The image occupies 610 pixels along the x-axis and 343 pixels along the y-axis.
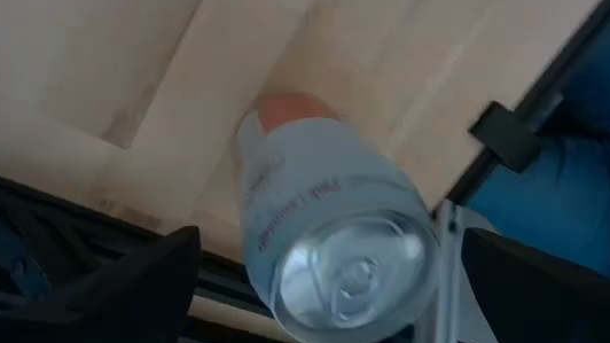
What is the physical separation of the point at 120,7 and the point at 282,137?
0.344ft

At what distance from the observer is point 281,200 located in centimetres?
11.5

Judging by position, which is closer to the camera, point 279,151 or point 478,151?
point 279,151

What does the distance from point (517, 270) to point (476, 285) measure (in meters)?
0.017

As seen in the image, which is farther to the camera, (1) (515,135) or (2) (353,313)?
(1) (515,135)

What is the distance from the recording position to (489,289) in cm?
9.4

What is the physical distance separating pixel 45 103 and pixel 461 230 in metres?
0.263

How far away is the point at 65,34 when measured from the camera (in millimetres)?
173

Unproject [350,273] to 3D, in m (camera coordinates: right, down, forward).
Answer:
(0.014, 0.032, 0.116)

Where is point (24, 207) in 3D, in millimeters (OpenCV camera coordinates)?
(-141, 18, 185)

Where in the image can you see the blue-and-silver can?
(321, 247)

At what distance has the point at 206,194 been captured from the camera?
22.5 cm

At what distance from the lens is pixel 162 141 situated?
0.205 m

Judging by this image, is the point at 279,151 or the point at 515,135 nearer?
the point at 279,151

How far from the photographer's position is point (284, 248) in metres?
0.111

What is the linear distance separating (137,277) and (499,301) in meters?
0.083

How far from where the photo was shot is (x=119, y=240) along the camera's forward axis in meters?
0.206

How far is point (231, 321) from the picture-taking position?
259 millimetres
